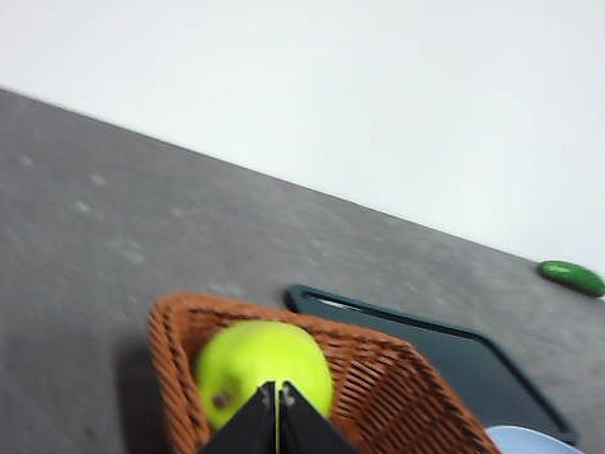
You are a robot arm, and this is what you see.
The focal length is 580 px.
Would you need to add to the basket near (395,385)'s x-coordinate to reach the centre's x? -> no
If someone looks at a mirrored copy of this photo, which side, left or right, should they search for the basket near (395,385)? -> left
